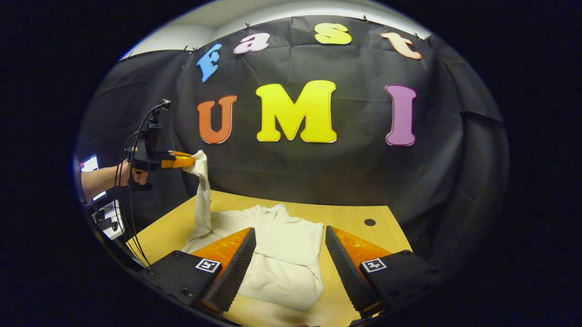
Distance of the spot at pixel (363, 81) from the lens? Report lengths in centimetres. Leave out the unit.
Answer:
44.2
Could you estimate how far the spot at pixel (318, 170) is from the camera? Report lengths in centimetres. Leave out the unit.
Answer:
62.9
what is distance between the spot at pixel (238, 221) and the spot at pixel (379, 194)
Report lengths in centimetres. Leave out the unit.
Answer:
66.1
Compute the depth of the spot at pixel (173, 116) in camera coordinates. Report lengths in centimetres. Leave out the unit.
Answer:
68.8
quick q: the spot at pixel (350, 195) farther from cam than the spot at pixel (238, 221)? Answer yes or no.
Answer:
yes
